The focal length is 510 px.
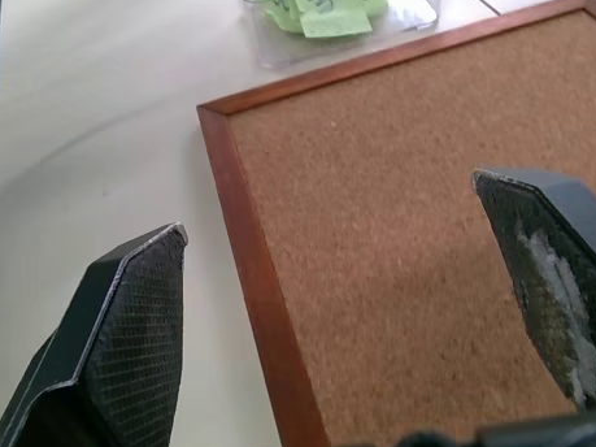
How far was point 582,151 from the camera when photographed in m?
0.28

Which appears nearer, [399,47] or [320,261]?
[320,261]

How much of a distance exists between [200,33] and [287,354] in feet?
0.93

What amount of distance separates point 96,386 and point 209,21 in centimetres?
39.7

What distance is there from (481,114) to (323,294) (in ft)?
0.50

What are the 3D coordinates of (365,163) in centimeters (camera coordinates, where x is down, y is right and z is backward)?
(-3.5, 3.8, -29.2)

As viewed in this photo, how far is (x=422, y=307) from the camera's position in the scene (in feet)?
0.78

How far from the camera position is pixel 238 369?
23.4 centimetres

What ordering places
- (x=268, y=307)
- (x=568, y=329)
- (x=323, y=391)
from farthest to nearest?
1. (x=268, y=307)
2. (x=323, y=391)
3. (x=568, y=329)

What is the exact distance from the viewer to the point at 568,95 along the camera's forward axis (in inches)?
12.29

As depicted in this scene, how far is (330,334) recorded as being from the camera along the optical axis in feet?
0.76

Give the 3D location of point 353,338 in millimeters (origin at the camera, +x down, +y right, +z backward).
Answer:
(51, 25, -231)

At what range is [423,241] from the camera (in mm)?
257

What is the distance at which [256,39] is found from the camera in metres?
0.39

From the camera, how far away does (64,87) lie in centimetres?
37.4

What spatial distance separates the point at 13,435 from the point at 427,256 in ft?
0.71

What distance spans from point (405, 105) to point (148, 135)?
0.550ft

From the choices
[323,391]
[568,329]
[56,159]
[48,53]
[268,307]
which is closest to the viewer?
[568,329]

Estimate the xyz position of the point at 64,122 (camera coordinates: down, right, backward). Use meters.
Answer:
(-0.071, -0.164, -0.350)

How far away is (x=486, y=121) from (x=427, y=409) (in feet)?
0.57

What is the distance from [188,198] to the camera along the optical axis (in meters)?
0.30

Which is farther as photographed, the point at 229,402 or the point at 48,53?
the point at 48,53

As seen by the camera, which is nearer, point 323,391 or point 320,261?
point 323,391
